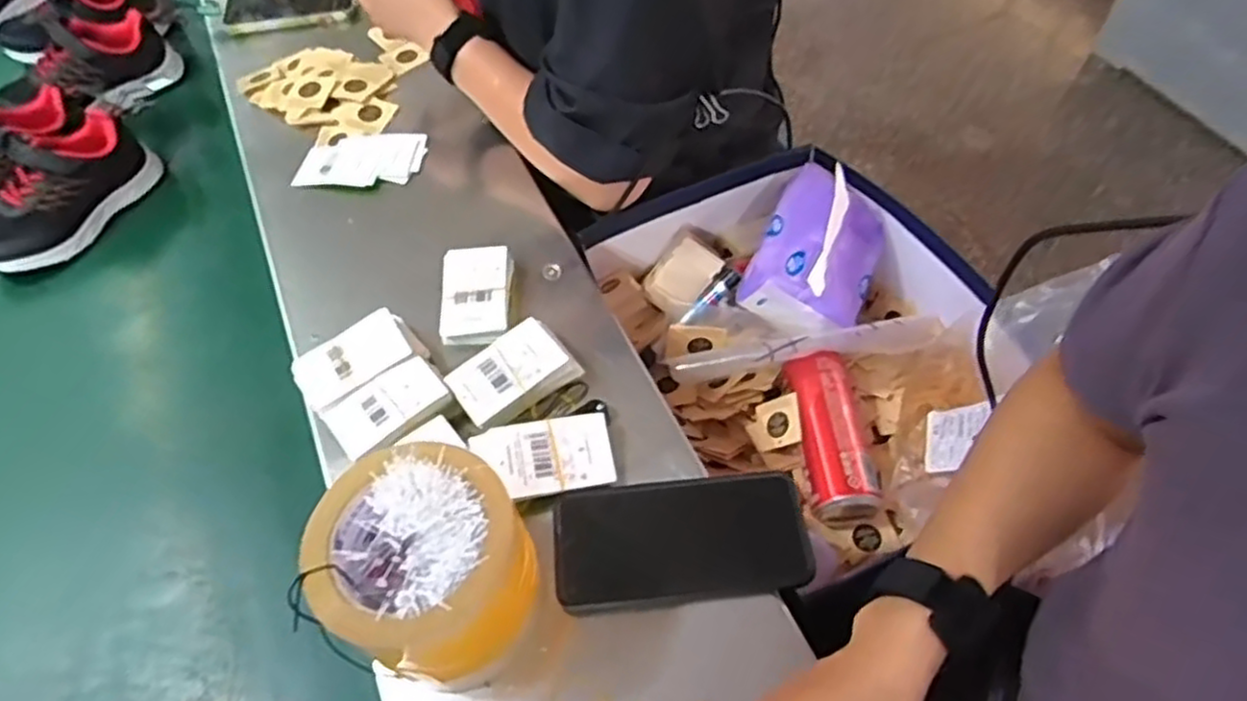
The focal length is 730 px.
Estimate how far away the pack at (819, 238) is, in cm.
66.1
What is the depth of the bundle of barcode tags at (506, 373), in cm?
52.6
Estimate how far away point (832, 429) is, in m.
0.589
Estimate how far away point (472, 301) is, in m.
0.567
